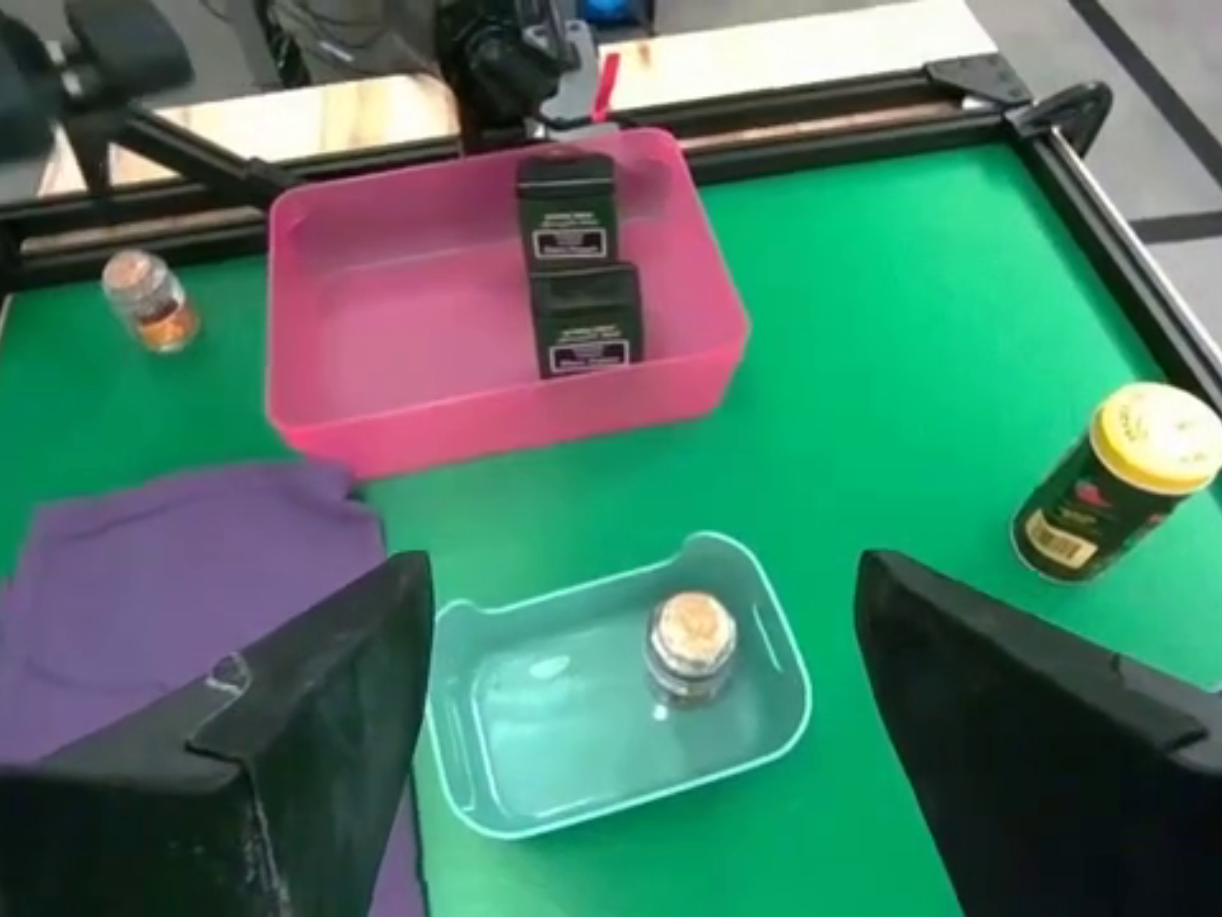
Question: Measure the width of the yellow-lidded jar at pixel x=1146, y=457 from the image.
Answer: around 2.0in

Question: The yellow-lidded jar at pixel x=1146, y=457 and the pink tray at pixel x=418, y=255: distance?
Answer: around 17.1in

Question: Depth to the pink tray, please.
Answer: around 22.1in

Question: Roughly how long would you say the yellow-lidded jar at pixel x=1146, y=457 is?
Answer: around 4.4in

